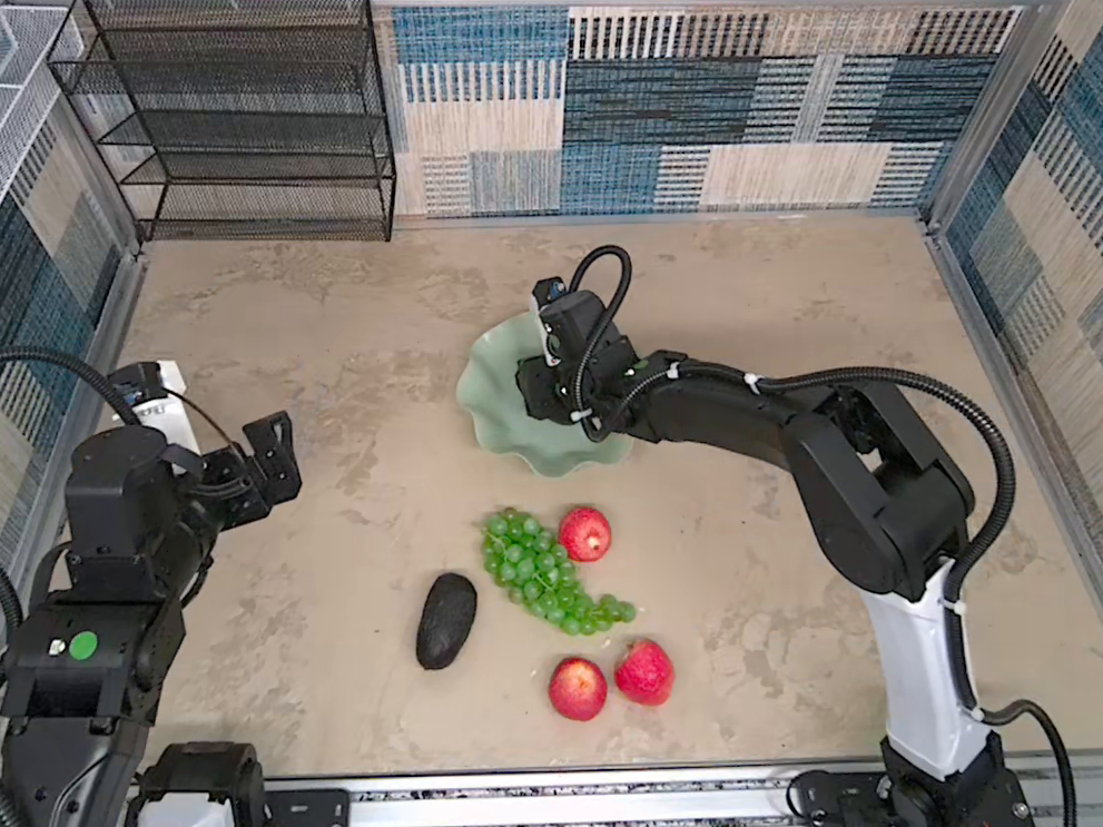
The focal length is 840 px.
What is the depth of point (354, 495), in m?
0.962
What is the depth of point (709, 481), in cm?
97.4
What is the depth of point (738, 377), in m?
0.667
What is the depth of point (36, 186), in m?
1.033
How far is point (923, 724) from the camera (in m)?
0.631
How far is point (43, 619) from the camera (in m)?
0.493
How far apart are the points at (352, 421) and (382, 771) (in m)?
0.384
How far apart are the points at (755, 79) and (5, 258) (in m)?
0.944
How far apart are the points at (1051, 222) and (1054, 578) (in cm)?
41.7
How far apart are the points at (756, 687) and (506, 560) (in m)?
0.272
